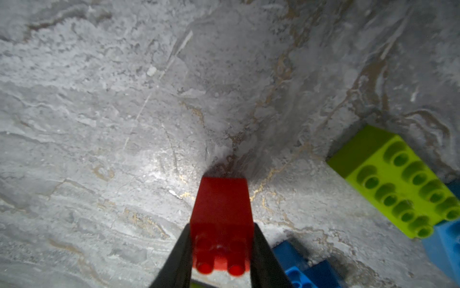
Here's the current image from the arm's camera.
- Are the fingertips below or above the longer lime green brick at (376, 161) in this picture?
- Below.
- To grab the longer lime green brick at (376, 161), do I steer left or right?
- Right.
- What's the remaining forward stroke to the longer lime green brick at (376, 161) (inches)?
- 0.4 in.
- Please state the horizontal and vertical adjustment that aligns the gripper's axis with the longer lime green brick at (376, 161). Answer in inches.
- 3.1 in to the right; 1.6 in up.
